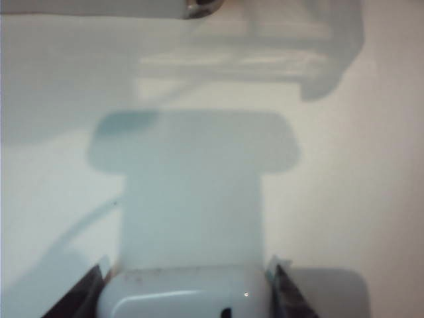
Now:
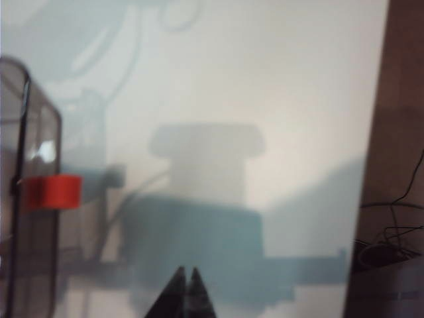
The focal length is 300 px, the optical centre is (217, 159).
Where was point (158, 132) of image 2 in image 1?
out of view
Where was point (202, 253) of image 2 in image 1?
out of view
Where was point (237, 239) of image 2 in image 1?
out of view
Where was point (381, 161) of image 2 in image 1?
out of view
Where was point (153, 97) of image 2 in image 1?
out of view
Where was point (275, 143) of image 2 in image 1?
out of view
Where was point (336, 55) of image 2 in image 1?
out of view
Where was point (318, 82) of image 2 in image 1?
out of view
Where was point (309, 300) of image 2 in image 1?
out of view
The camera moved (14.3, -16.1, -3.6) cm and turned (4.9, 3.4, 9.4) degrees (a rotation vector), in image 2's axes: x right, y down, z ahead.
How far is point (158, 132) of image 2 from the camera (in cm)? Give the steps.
Same point in image 1: out of view, so can't triangulate
Depth ≈ 22.8 cm
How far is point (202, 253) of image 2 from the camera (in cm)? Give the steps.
Same point in image 1: out of view, so can't triangulate
Depth ≈ 19.7 cm
